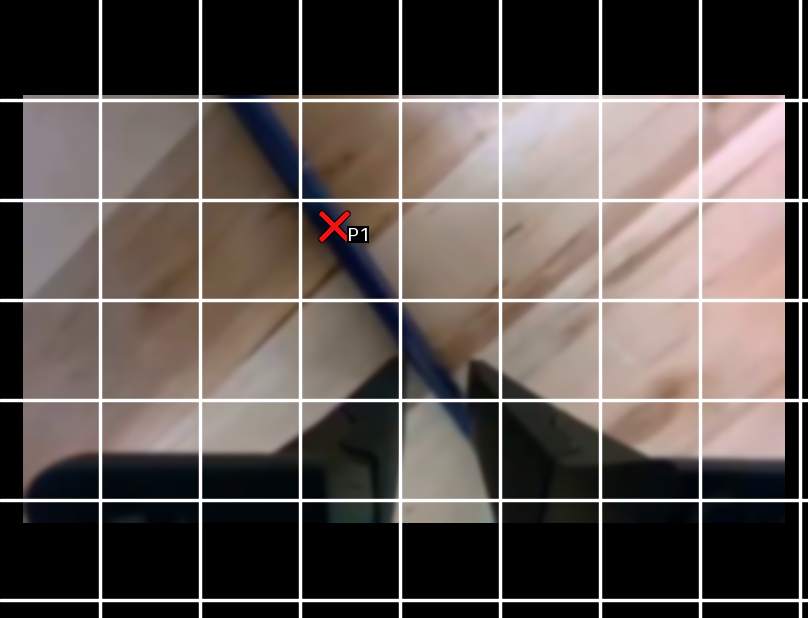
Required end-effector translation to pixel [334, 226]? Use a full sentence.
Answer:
Expressed in the hand's own frame, the displacement to pixel [334, 226] is 2.7 cm left, 4.4 cm up and 0.7 cm back.
